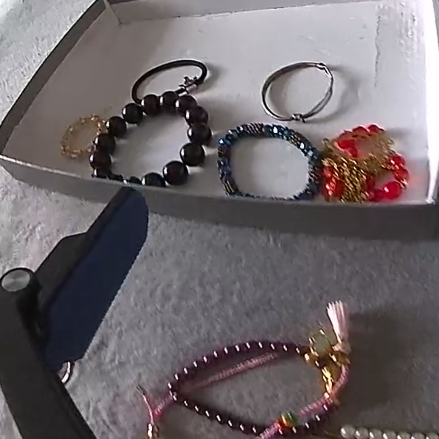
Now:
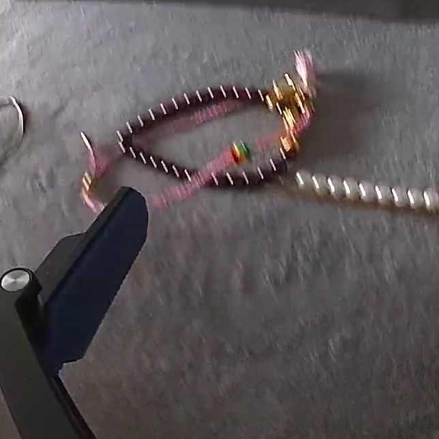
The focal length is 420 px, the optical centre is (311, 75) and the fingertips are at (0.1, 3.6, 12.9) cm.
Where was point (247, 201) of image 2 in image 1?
out of view
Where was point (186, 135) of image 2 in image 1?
[231, 383]
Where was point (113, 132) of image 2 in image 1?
[161, 378]
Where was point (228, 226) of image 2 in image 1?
out of view
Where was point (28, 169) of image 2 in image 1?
[86, 401]
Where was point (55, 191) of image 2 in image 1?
[119, 428]
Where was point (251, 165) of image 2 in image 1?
[298, 422]
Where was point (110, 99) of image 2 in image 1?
[148, 338]
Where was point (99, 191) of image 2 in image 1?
[164, 437]
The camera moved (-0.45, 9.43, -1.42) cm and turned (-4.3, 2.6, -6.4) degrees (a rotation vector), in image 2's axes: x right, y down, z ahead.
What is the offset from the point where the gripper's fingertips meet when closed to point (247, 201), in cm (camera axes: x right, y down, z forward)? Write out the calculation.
Match in image 1: out of view, so can't triangulate
Depth ~ 14.3 cm
Right of the camera ~ -2.3 cm
Down from the camera ~ 4.5 cm
From the fingertips = (right, down, depth) - fingertips = (-2.3, 4.5, 14.3) - (0.1, 3.6, 12.9) = (-2.4, 0.9, 1.4) cm
Is that point where the fingertips would close? maybe
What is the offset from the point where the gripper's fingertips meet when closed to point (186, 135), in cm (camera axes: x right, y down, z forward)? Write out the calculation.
Match in image 1: (231, 383)
Lens distortion: too large to triangulate
Depth ~ 16.5 cm
Right of the camera ~ -5.1 cm
Down from the camera ~ 2.5 cm
From the fingertips = (right, down, depth) - fingertips = (-5.1, 2.5, 16.5) - (0.1, 3.6, 12.9) = (-5.2, -1.1, 3.6) cm
Is that point where the fingertips would close? no
